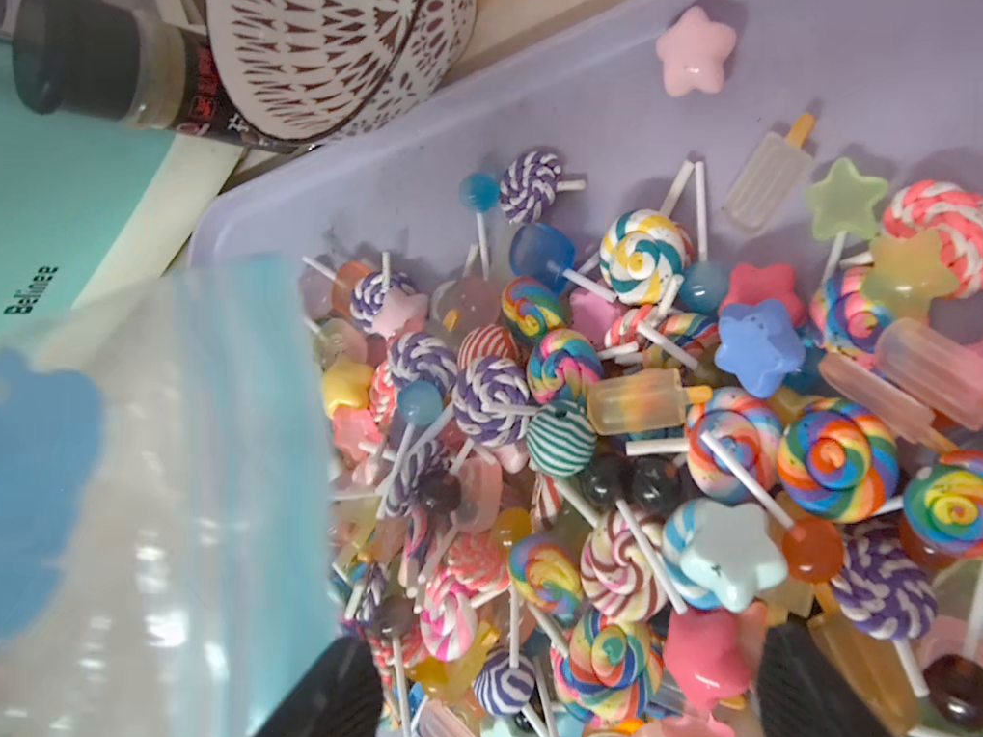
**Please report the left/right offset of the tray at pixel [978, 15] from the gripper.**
Maybe 4.1 inches right.

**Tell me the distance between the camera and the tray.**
It's 6.6 inches away.

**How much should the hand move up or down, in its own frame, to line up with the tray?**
Jog 3.0 inches up.

